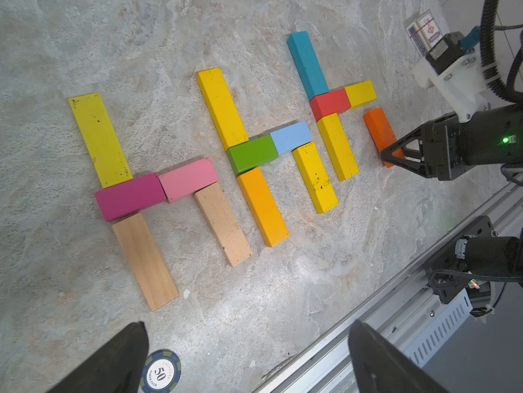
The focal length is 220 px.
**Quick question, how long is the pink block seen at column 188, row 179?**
About 0.061 metres, I think.

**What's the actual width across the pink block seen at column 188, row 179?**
0.030 metres, roughly.

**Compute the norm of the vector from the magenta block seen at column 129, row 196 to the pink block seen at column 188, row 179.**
~0.061 metres

